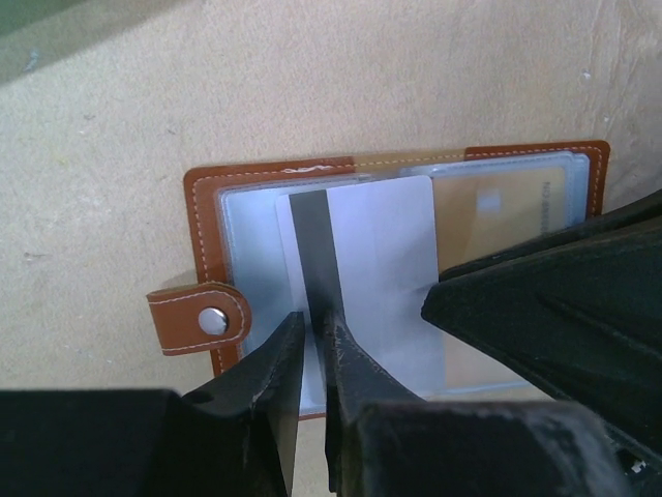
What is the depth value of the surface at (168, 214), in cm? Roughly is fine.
roughly 14 cm

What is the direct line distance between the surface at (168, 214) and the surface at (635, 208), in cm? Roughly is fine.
roughly 15 cm

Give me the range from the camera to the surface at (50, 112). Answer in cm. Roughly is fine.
roughly 12 cm

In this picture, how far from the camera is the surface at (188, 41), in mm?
roughly 125 mm

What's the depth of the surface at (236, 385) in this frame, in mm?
roughly 79 mm

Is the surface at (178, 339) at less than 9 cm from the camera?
no

